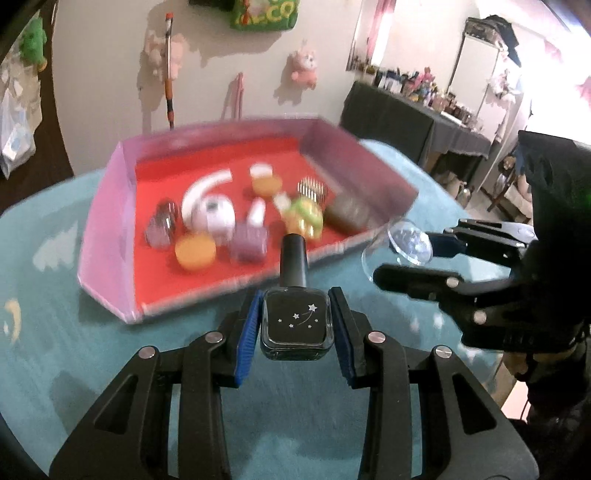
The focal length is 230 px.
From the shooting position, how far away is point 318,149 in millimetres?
364

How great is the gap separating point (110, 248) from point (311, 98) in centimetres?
142.5

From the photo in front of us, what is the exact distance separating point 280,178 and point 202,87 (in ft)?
3.379

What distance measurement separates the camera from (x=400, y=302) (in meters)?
0.200

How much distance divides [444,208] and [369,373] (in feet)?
1.232

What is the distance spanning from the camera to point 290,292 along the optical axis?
0.113 meters

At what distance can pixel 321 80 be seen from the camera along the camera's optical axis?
117.3 cm

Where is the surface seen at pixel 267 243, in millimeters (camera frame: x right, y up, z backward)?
(-24, -7, -204)

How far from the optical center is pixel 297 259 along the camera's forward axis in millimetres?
129

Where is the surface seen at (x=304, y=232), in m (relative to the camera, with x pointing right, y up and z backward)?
(0.011, 0.003, -0.210)

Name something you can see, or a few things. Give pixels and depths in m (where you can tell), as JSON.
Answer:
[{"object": "teal table", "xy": [44, 332]}, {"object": "covered table", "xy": [392, 118], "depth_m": 1.083}, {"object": "dark nail polish bottle", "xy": [296, 325], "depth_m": 0.101}, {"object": "pink tray", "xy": [107, 222], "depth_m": 0.158}]

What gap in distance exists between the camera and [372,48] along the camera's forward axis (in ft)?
3.512

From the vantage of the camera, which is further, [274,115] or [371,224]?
[274,115]

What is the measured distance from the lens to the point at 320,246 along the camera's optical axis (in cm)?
23.2

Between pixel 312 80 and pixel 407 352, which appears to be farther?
pixel 312 80

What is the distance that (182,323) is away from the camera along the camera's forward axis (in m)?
0.157

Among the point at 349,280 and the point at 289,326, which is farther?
the point at 349,280

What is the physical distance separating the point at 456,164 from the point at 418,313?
213.8 cm
